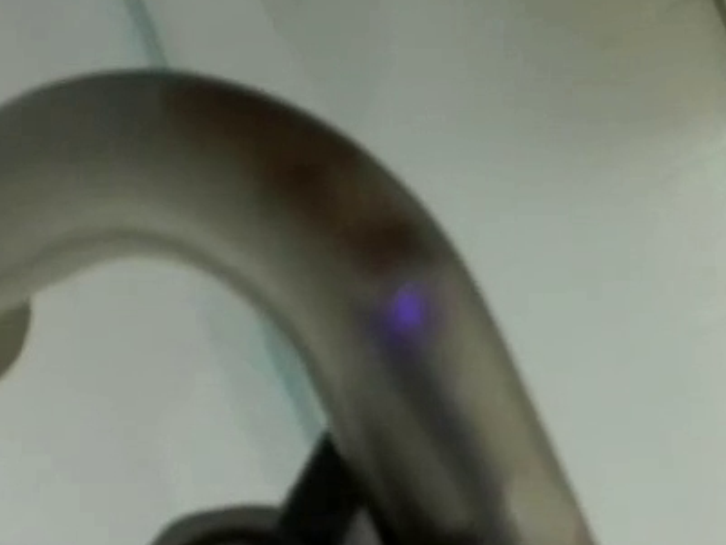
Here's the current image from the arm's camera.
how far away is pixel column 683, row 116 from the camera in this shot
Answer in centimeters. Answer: 89.3 cm
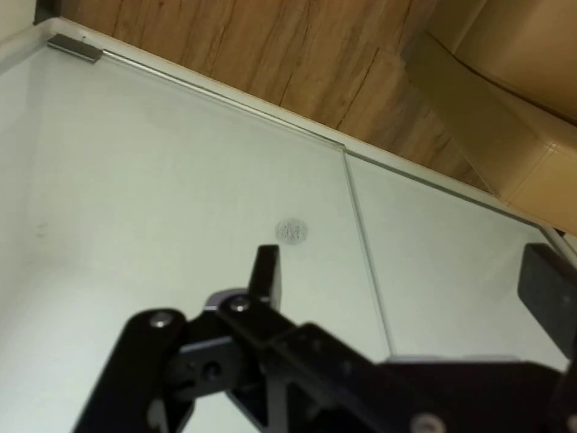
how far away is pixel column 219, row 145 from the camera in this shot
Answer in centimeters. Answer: 103.7 cm
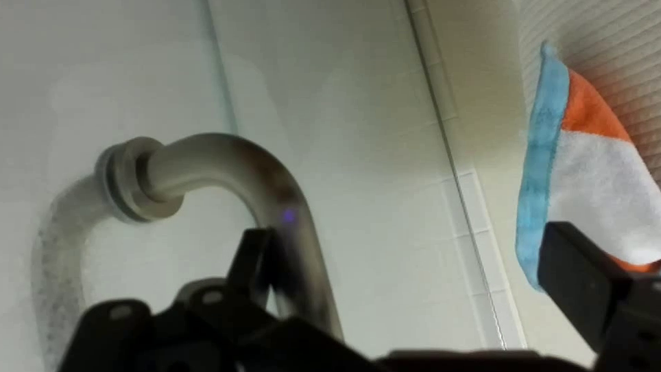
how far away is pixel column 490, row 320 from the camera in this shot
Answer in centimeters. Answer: 95.0 cm
